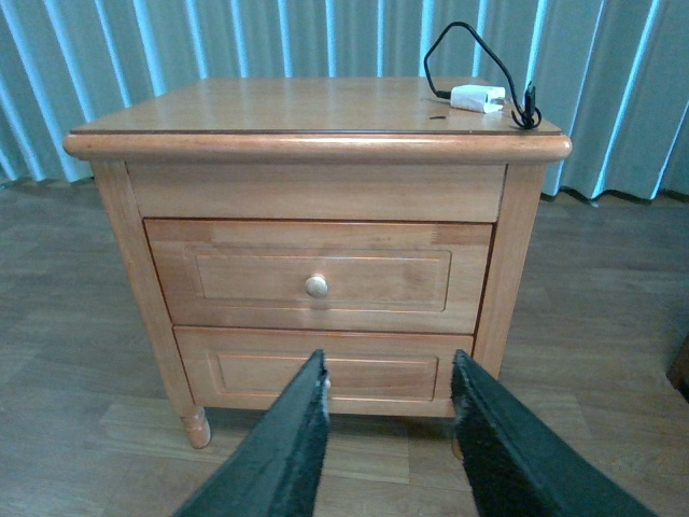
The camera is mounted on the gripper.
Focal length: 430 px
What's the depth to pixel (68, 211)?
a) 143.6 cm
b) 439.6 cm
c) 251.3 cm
a)
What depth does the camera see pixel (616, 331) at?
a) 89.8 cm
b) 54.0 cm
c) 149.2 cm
a)
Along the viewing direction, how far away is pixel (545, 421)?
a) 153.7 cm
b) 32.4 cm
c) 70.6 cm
c)
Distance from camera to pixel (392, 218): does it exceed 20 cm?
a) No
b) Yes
b)
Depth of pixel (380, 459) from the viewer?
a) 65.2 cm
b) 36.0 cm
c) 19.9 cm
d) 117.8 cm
a)
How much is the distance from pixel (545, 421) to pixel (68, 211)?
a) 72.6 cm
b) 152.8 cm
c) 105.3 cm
b)
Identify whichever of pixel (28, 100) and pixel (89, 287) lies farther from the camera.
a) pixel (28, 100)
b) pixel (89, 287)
a)
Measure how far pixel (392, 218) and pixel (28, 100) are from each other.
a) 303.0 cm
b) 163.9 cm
b)
